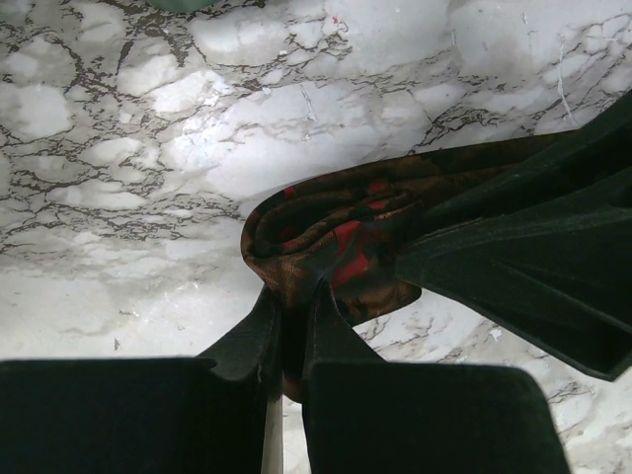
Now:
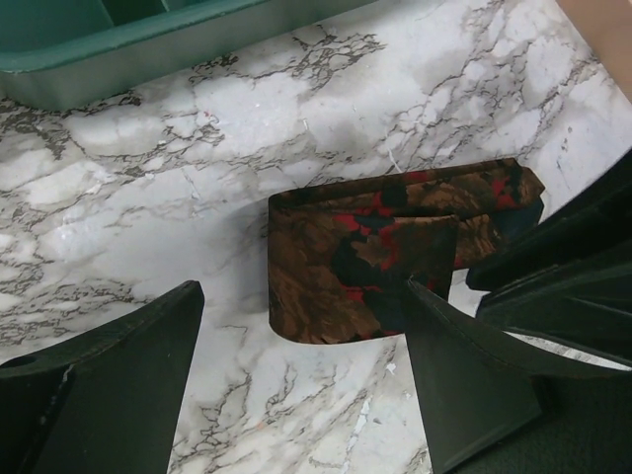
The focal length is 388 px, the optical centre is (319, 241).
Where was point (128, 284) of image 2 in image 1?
[236, 202]
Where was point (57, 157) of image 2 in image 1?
[181, 64]
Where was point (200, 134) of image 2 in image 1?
[325, 45]
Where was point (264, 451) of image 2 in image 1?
hidden
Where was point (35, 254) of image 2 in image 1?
[158, 161]
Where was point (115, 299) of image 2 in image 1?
[223, 214]
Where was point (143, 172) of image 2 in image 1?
[261, 85]
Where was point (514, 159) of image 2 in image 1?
out of view
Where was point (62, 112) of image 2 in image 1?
[187, 14]
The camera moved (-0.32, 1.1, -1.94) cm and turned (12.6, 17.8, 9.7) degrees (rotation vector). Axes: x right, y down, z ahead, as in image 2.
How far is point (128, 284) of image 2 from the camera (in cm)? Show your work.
Same point in image 1: (236, 202)
Lens distortion: small
Corrected for the turn = (236, 202) rotated by (-12.6, -17.8, -9.7) degrees = (97, 316)
Disparity in y = 316 − 284 = 32 px
Pixels from centre = 316 − 241 = 75 px
Depth = (focal length × move down − pixels from centre × move ahead) / disparity = (388 × 1.1 − 75 × (-1.94)) / 32 = (426.8 − (-145.5)) / 32 = 572.3 / 32 = 17.9 cm
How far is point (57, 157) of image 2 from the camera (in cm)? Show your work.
Same point in image 1: (181, 64)
Lens distortion: small
Corrected for the turn = (181, 64) rotated by (-12.6, -17.8, -9.7) degrees = (14, 175)
Disparity in x = 14 − 57 = -43 px
Pixels from centre = 14 − 319 = -305 px
Depth = (focal length × move right − pixels from centre × move ahead) / disparity = (388 × (-0.32) − (-305) × (-1.94)) / (-43) = (-124.16 − 591.7) / (-43) = -715.86 / (-43) = 16.6 cm
